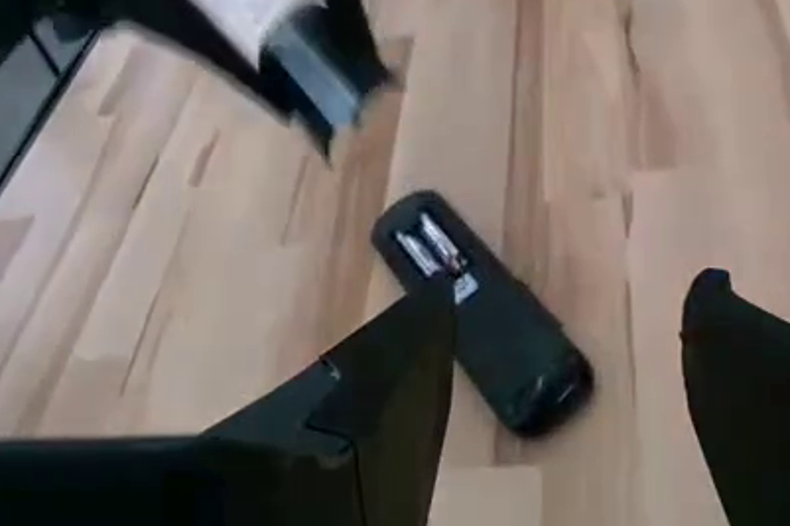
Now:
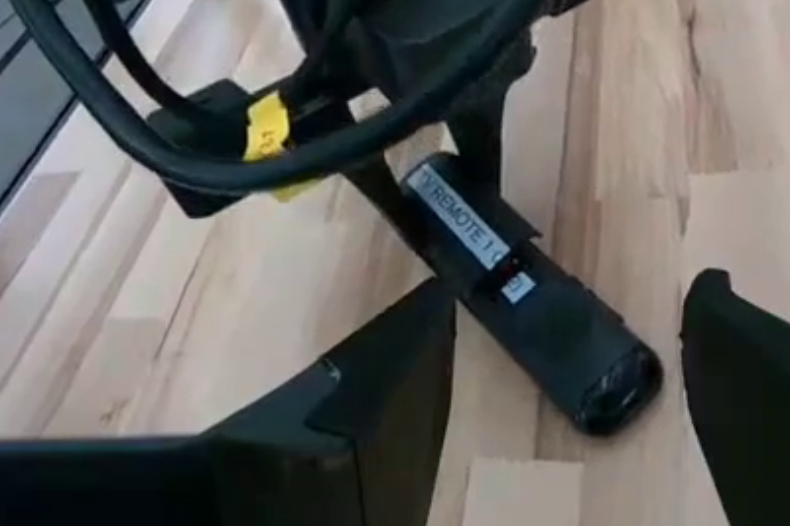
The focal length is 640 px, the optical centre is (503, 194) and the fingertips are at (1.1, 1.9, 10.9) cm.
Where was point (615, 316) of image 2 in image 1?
[554, 318]
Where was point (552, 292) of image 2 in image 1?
[498, 298]
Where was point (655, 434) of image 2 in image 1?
[587, 436]
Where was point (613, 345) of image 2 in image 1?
[550, 348]
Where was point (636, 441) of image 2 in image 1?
[569, 442]
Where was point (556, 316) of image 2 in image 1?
[499, 320]
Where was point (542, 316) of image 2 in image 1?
[486, 321]
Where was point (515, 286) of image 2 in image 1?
[460, 287]
